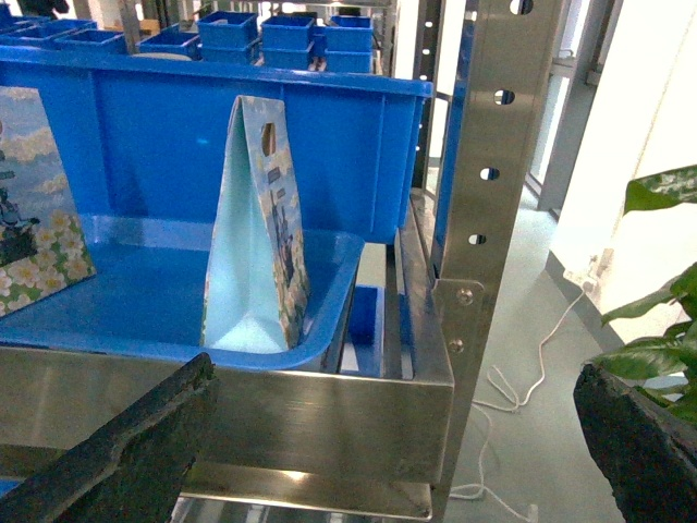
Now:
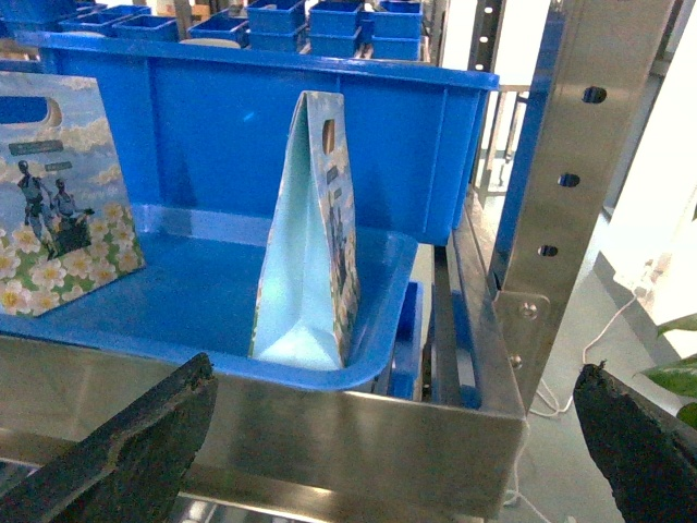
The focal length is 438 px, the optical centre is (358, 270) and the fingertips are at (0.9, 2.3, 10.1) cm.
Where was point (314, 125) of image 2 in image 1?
[251, 127]
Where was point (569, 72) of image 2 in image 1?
[480, 78]
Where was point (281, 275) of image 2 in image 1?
[227, 269]
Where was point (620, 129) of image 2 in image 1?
[529, 127]
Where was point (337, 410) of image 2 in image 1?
[284, 389]
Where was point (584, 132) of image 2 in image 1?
[499, 131]
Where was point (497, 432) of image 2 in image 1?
[429, 399]
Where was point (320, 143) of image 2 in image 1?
[259, 144]
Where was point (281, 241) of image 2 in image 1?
[225, 236]
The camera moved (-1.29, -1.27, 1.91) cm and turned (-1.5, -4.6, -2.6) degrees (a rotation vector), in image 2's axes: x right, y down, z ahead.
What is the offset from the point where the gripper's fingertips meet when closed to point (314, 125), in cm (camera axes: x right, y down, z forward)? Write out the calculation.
Same point in image 1: (251, 127)
Lens distortion: small
Without the rotation = (251, 127) rotated by (1.5, 4.6, 2.6) degrees = (294, 113)
Parallax in x = 294 - 314 = -20 px
Pixels from centre = 294 - 358 = -64 px
Depth = (focal length * move right - pixels from centre * move ahead) / parallax = (438 * (-1.29) - (-64) * 1.91) / (-20) = (-565.02 - (-122.24)) / (-20) = -442.78 / (-20) = 22.1 cm
Right of the camera = (x - centre x) * depth / focal length = (314 - 358) * 22.1 / 438 = -2.2 cm
Down from the camera = (y - centre y) * depth / focal length = (125 - 270) * 22.1 / 438 = -7.3 cm
From the fingertips = (right, down, depth) - fingertips = (-2.2, -7.3, 22.1) - (0.9, 2.3, 10.1) = (-3.1, -9.6, 12.0) cm
Between the fingers? no
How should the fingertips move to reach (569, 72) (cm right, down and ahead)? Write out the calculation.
Same point in image 1: (480, 78)
Lens distortion: small
Without the rotation = (480, 78) rotated by (1.5, 4.6, 2.6) degrees = (530, 65)
Parallax in x = 530 - 569 = -39 px
Pixels from centre = 530 - 358 = 172 px
Depth = (focal length * move right - pixels from centre * move ahead) / parallax = (438 * (-1.29) - 172 * 1.91) / (-39) = (-565.02 - 328.52) / (-39) = -893.54 / (-39) = 22.9 cm
Right of the camera = (x - centre x) * depth / focal length = (569 - 358) * 22.9 / 438 = 11.0 cm
Down from the camera = (y - centre y) * depth / focal length = (72 - 270) * 22.9 / 438 = -10.4 cm
From the fingertips = (right, down, depth) - fingertips = (11.0, -10.4, 22.9) - (0.9, 2.3, 10.1) = (10.1, -12.7, 12.8) cm
Between the fingers? no
